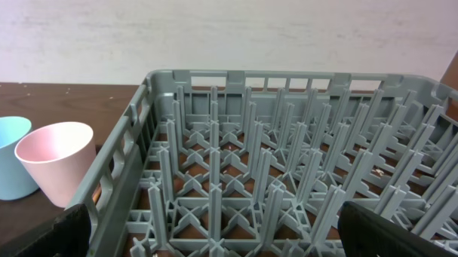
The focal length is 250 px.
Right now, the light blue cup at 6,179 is 30.0cm from the gripper tips.
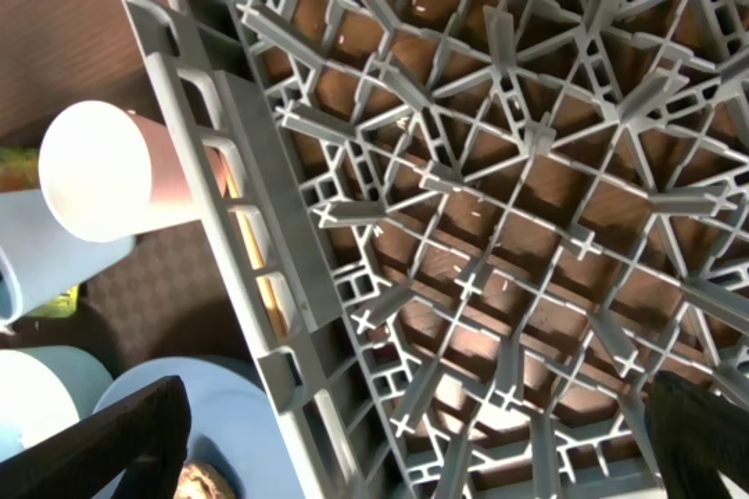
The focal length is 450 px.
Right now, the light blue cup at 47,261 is 27.6cm from the gripper tips.
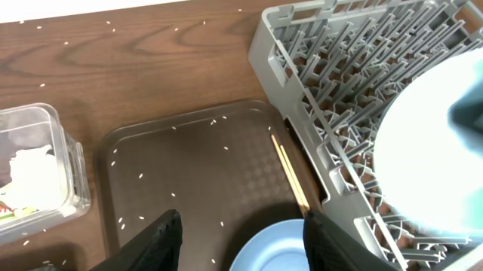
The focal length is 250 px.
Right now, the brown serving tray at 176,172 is 29.5cm from the gripper tips.
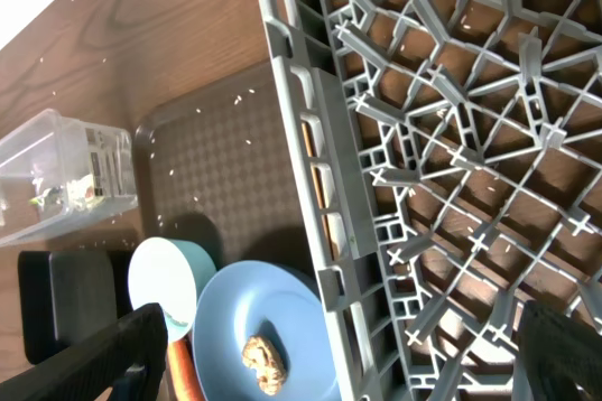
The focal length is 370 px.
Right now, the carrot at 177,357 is 44.3cm from the gripper tips.
